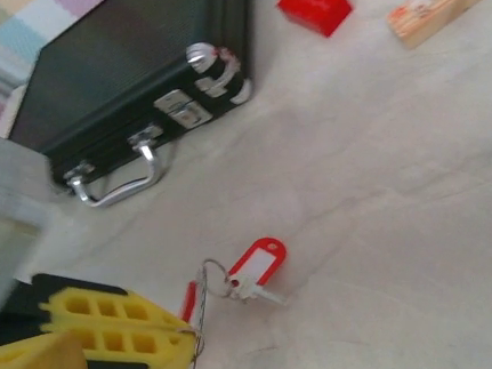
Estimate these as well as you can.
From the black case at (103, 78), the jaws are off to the right as seen in the photo.
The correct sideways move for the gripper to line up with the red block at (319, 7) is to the right.
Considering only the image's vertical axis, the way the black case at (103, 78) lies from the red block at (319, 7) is down.
